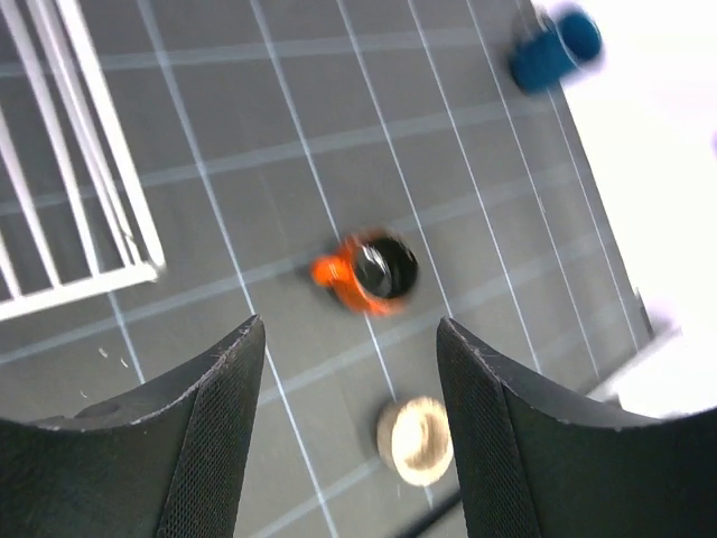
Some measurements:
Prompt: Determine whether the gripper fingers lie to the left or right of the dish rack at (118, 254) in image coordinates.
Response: right

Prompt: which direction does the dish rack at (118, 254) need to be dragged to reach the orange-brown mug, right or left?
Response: right

